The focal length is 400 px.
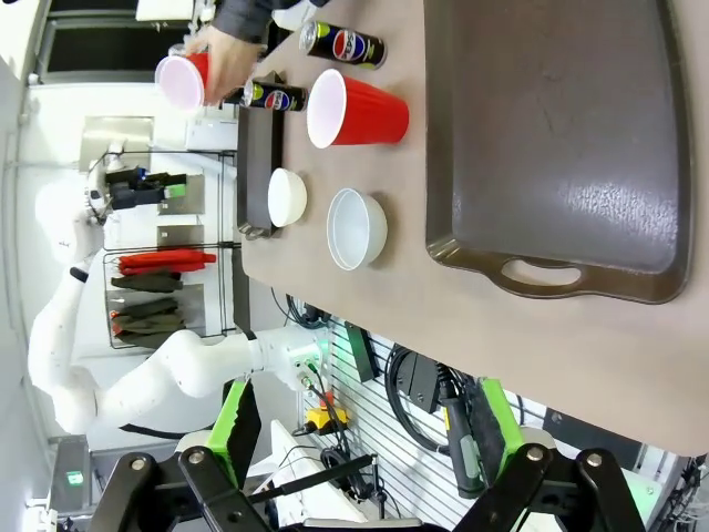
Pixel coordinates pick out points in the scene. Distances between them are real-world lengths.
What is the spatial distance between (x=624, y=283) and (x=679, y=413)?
0.12 m

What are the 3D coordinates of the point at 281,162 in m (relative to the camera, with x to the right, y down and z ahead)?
(-0.171, -0.247, 0.850)

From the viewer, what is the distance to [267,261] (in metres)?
0.97

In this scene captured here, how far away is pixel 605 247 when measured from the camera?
291mm

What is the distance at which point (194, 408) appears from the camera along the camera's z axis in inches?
141.48

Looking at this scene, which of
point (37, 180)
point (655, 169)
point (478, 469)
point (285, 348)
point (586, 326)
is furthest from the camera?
point (37, 180)

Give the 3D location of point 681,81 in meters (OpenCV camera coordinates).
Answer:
(0.231, -0.139, 0.197)

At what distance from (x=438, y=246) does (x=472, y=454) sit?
1.181 feet

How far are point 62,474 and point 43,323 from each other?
2.50 metres

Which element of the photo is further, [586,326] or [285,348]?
[285,348]

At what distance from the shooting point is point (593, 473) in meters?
0.08

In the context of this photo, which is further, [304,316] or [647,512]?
[304,316]

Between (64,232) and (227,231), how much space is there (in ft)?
11.14

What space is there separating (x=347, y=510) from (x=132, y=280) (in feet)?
11.28

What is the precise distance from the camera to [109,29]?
99.39 inches

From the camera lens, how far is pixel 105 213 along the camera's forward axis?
698 millimetres

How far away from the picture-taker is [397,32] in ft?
1.62

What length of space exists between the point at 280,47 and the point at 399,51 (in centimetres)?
46.8

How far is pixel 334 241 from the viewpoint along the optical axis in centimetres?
59.4

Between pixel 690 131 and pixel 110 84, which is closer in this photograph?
pixel 690 131

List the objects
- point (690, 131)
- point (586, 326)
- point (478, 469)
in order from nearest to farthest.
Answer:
1. point (690, 131)
2. point (586, 326)
3. point (478, 469)

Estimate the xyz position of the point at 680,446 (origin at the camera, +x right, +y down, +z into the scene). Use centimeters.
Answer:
(26.0, 13.9, 23.0)

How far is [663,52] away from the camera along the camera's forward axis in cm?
21.5
